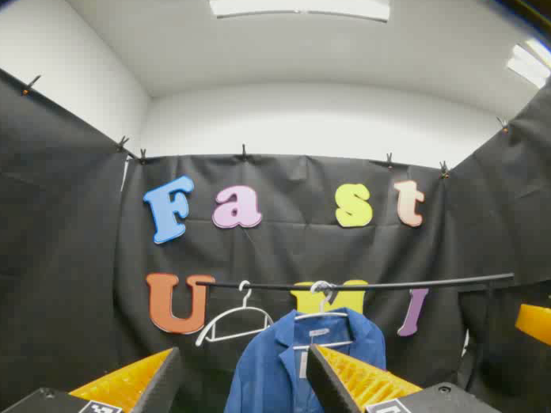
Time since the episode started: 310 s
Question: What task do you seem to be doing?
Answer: Handling clothing on a rail

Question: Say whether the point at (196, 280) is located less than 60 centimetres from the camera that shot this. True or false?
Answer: False.

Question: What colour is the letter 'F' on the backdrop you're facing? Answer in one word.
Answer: Blue

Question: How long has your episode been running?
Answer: My episode has been running for 310 s.

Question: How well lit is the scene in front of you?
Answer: Brightly lit from above

